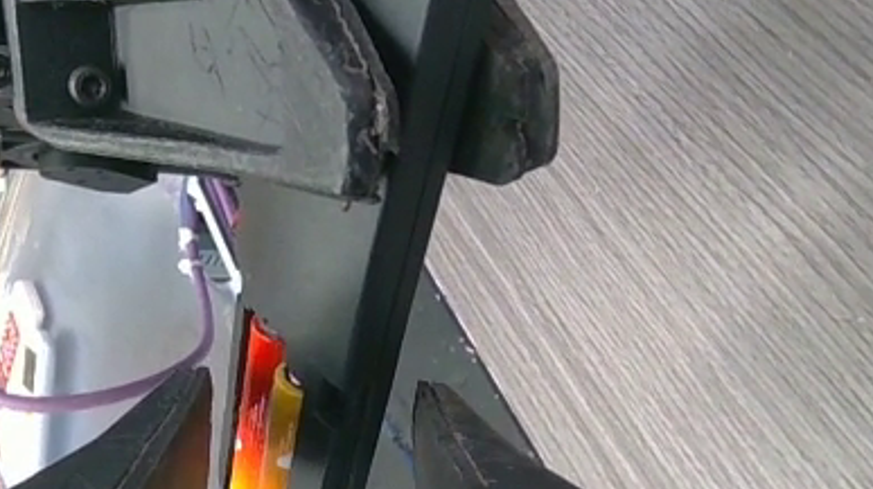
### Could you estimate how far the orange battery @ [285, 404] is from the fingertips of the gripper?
Around 12 millimeters to the orange battery @ [285, 404].

